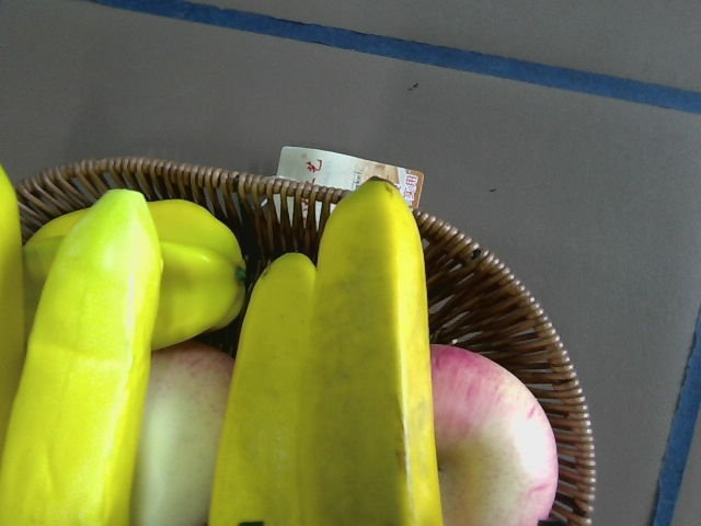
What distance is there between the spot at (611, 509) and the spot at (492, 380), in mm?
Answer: That's roughly 120mm.
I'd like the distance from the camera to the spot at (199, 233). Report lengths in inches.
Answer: Its depth is about 8.3in.
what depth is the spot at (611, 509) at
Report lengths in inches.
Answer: It's roughly 9.4in from the lens.
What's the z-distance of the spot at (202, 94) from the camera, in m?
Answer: Maybe 0.265m.
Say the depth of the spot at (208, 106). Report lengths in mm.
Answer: About 265mm from the camera.
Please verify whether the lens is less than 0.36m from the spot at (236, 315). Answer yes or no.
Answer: yes
